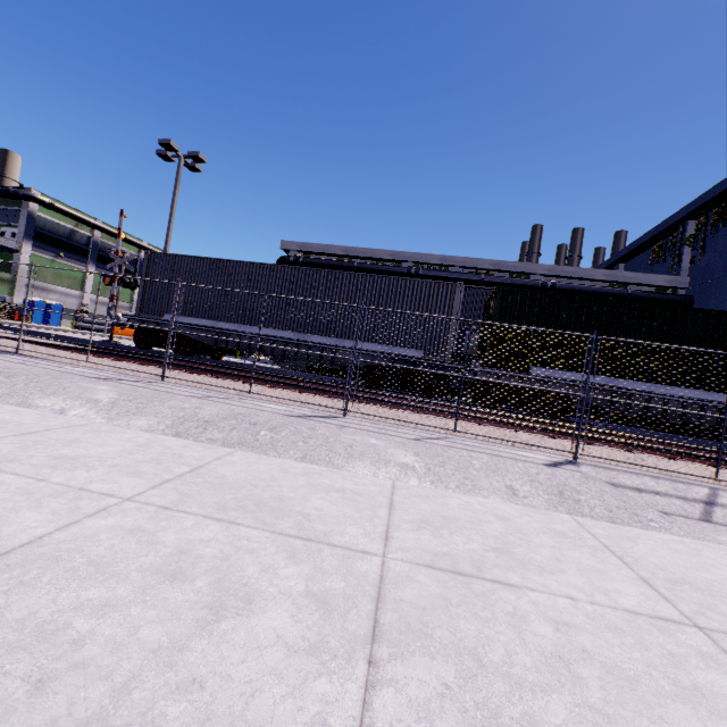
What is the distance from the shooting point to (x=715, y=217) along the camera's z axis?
2405cm

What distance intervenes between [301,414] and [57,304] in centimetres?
5224

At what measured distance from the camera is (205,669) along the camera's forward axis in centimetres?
99

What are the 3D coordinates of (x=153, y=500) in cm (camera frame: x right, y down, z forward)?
(-112, 73, 194)

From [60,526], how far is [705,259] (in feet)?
112

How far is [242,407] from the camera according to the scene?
636 centimetres

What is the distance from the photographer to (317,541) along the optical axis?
1.78 meters

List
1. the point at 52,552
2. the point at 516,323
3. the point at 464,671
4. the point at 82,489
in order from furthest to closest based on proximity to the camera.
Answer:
the point at 516,323 → the point at 82,489 → the point at 52,552 → the point at 464,671

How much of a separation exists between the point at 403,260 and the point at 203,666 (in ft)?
99.3

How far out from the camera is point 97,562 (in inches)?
53.4

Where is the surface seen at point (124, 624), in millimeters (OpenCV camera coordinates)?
(-720, 785, 1095)

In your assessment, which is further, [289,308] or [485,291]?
[485,291]

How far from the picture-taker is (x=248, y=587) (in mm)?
1351

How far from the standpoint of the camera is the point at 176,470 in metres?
2.42

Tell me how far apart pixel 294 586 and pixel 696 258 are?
34.5 meters

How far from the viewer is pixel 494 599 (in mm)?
1527

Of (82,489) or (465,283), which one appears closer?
(82,489)

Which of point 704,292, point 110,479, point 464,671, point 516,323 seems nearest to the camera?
point 464,671

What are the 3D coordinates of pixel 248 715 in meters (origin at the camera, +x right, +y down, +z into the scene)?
(-0.28, 0.85, 0.88)

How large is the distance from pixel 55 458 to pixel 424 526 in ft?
7.70

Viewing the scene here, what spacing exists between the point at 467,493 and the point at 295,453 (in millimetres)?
2089

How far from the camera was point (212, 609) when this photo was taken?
1.21 meters

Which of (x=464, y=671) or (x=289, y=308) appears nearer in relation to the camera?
(x=464, y=671)
